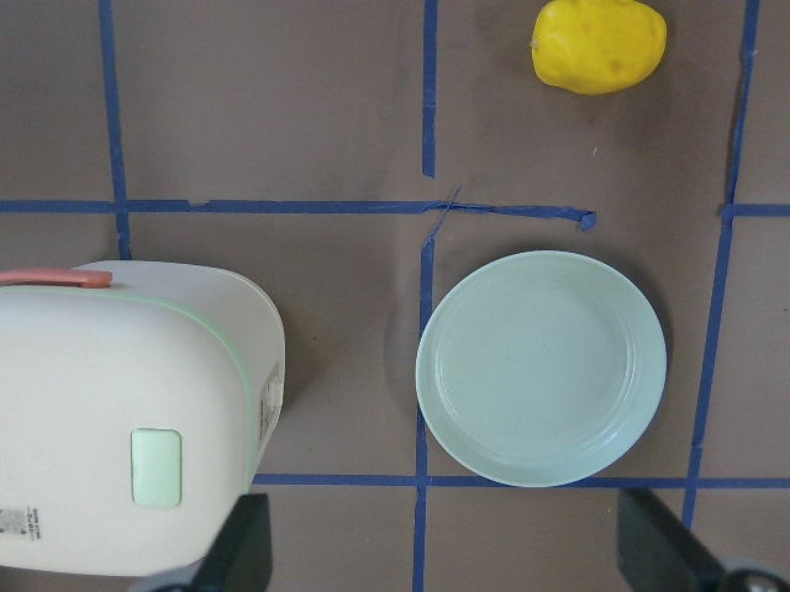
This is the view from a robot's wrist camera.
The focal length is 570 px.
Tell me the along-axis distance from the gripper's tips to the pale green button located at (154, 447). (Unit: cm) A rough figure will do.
14 cm.
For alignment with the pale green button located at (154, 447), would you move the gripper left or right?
Left.
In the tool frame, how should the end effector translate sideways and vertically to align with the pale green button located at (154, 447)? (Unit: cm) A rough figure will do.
14 cm to the left, 3 cm down.
